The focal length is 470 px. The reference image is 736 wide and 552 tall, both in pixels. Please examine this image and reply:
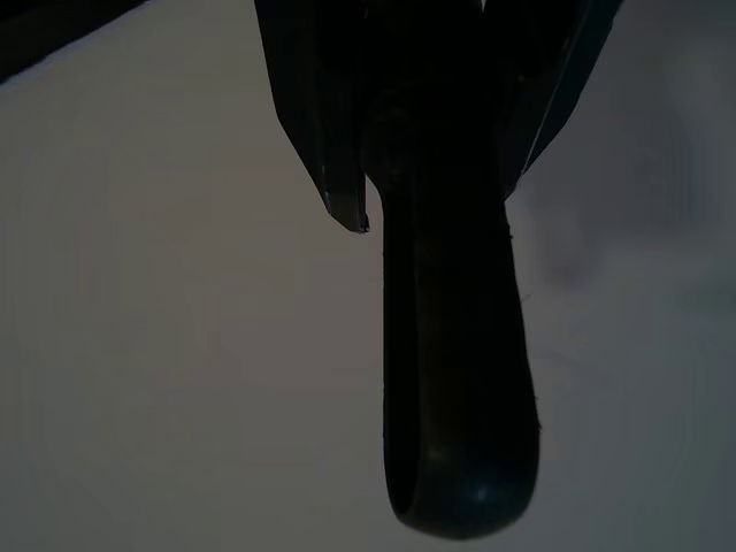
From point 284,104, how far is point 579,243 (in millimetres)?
136

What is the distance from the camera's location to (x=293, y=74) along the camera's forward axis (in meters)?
0.066

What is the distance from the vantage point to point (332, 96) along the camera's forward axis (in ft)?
0.218

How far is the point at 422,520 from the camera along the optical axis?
0.204 ft

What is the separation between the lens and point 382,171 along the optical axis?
0.067 meters

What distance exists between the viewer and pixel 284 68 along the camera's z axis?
6.6cm

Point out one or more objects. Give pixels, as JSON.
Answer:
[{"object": "dark rounded handle", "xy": [454, 369]}]

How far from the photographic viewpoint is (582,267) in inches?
6.92

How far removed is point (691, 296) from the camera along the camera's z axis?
0.179 metres

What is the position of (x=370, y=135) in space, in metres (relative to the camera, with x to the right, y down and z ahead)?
(0.000, -0.020, 0.068)

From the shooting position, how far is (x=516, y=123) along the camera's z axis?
0.073 meters

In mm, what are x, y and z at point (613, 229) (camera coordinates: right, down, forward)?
(89, -15, 168)
